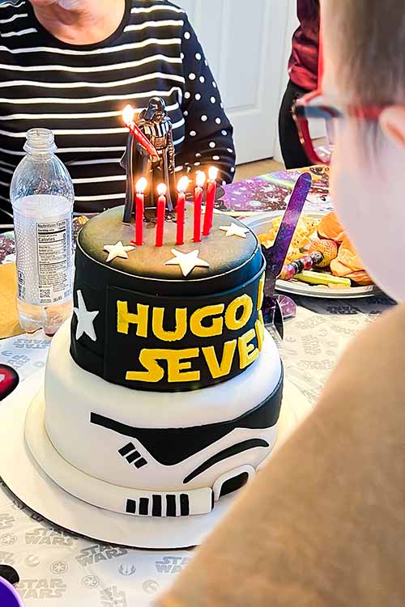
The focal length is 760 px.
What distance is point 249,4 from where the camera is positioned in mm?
3350

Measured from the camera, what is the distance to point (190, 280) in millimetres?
782

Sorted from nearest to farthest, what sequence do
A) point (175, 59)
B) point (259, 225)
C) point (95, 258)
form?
point (95, 258) → point (259, 225) → point (175, 59)

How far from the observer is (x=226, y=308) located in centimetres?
81

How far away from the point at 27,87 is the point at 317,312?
79 cm

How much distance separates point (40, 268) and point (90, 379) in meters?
0.25

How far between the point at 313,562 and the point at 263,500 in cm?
4

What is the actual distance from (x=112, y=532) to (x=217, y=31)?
287 centimetres

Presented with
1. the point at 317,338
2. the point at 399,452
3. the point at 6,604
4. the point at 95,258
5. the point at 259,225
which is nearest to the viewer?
the point at 399,452

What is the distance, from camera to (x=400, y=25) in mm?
323

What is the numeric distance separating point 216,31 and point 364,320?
7.95 feet

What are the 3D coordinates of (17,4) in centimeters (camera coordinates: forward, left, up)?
(160, 39, 63)

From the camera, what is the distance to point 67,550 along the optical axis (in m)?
0.78

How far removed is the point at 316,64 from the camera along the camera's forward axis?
2184 millimetres

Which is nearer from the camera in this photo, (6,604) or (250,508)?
(250,508)

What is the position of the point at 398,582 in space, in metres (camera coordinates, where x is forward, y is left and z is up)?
(0.34, -0.09, -0.12)

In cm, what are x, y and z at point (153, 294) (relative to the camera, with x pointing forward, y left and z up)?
(78, 5, 1)

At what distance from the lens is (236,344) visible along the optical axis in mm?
839

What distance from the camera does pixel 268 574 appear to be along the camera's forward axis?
346mm

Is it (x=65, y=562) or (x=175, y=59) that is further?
(x=175, y=59)

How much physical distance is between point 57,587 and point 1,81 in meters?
1.13

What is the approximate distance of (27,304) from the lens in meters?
1.08

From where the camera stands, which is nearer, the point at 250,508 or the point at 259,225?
the point at 250,508
